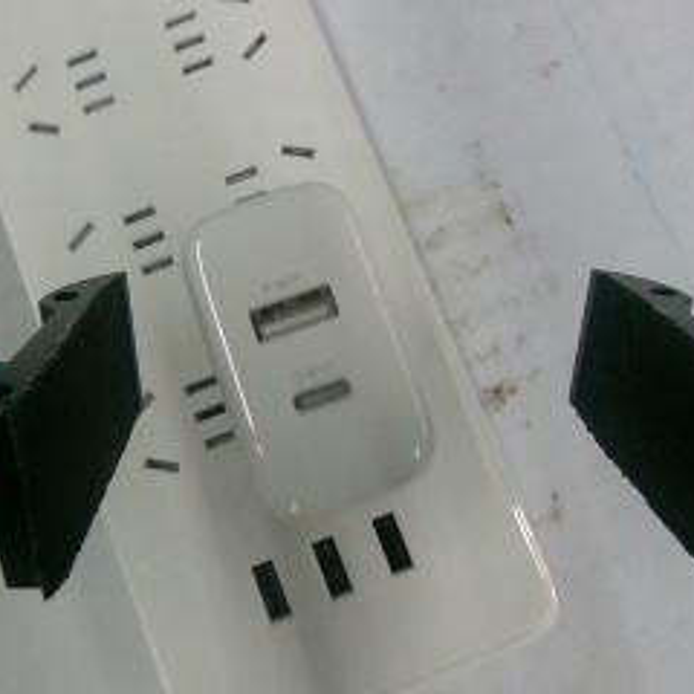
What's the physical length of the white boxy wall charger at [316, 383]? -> 6.9 cm.
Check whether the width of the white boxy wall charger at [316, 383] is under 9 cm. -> Yes.
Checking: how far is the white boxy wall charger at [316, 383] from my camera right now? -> 13.5 cm.
